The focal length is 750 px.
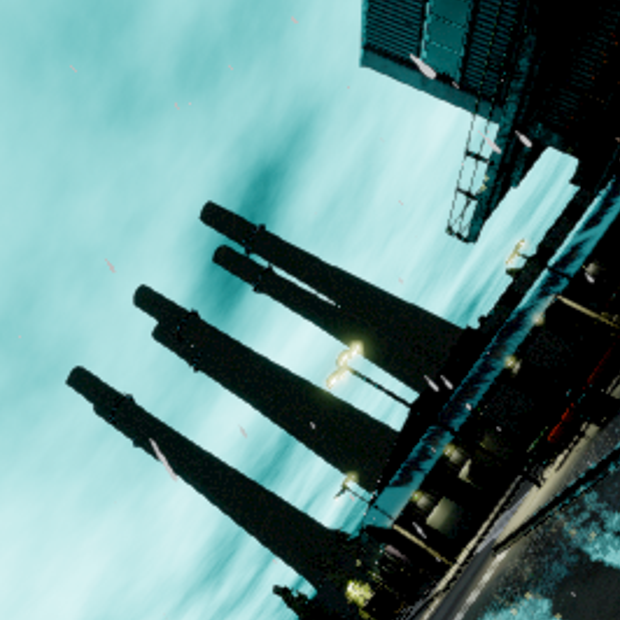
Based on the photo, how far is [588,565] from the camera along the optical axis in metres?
15.0

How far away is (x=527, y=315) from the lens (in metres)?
69.2

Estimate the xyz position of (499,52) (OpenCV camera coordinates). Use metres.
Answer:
(6.14, -8.43, 28.89)

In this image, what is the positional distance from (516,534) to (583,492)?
9476mm

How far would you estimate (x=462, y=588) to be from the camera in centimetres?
3936

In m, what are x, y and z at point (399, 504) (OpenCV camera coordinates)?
(6.99, 16.17, 60.85)

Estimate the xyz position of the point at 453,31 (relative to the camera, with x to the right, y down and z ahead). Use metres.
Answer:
(4.68, -9.42, 29.50)

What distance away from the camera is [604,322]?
218ft

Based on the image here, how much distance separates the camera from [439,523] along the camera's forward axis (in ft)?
214

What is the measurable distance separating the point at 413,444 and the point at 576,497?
150 ft

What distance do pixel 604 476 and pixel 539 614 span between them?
18.9ft

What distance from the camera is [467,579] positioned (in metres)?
40.7

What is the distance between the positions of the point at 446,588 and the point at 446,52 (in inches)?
1372

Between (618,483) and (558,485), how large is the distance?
9095 millimetres

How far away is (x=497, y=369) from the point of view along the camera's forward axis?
215 feet

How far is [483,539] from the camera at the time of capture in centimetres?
5060

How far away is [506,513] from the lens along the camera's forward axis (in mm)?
46299
